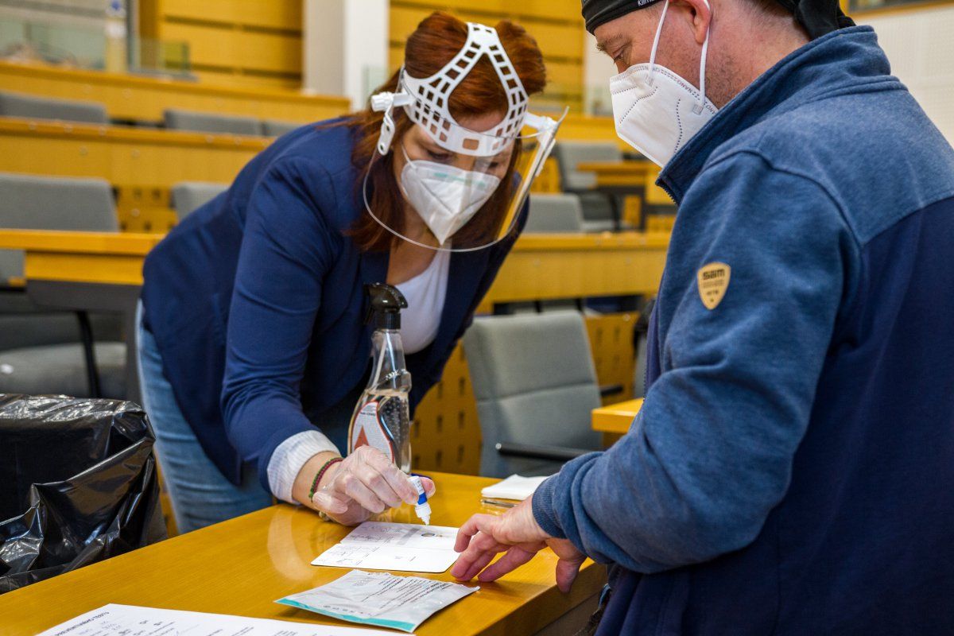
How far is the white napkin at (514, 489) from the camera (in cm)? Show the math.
Edge pixels: (482, 497), (547, 478)
Physical span ≈ 9.7 cm
Apparent span = √((547 - 482)² + (497 - 478)²) = 68 px
Focal length ≈ 1010 px
Depth = focal length · physical span / apparent span = 1010 · 9.7 / 68 = 144.1 cm
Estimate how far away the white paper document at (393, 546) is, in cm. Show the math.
Edge pixels: (321, 553), (455, 560)
Physical span ≈ 16.0 cm
Apparent span = √((455 - 321)² + (560 - 553)²) = 134 px
Depth = focal length · physical span / apparent span = 1010 · 16.0 / 134 = 120.6 cm
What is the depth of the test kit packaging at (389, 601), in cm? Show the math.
Edge pixels: (276, 602), (478, 588)
Physical span ≈ 20.2 cm
Apparent span = √((478 - 276)² + (602 - 588)²) = 202 px
Depth = focal length · physical span / apparent span = 1010 · 20.2 / 202 = 101.0 cm
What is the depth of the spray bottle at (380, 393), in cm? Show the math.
Edge pixels: (384, 283), (381, 452)
Physical span ≈ 24.1 cm
Apparent span = √((384 - 381)² + (452 - 283)²) = 169 px
Depth = focal length · physical span / apparent span = 1010 · 24.1 / 169 = 144.0 cm
